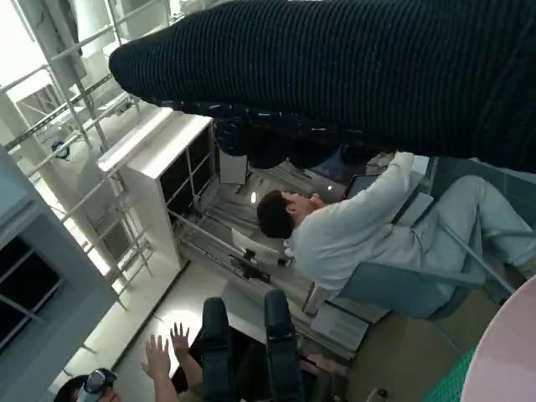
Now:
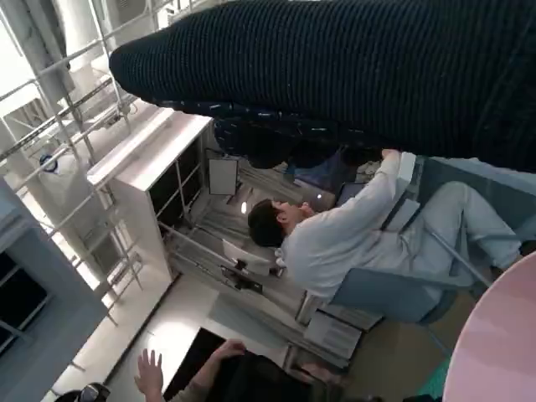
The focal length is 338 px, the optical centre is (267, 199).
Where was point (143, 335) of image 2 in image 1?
[152, 321]
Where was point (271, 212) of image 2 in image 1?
[281, 203]
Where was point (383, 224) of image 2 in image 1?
[395, 218]
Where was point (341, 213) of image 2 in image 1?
[351, 205]
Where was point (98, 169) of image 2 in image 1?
[109, 156]
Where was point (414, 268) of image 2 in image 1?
[426, 263]
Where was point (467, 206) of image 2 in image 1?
[483, 201]
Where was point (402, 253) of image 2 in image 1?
[413, 247]
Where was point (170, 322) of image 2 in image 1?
[179, 308]
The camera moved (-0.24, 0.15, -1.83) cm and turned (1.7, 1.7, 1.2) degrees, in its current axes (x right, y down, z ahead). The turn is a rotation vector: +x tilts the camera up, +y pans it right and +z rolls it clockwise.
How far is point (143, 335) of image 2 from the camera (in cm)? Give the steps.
Match in image 1: (152, 321)
Lens distortion: small
Corrected for the turn = (152, 321) rotated by (-1.7, -1.7, -1.2) degrees = (142, 336)
Disparity in x = 142 - 143 = -1 px, too small to triangulate
Depth by eye ≈ 415.9 cm
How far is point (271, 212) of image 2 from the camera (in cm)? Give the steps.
Match in image 1: (281, 203)
Lens distortion: small
Corrected for the turn = (281, 203) rotated by (-1.7, -1.7, -1.2) degrees = (271, 213)
Disparity in y = 213 - 212 = 1 px, too small to triangulate
Depth by eye ≈ 150.9 cm
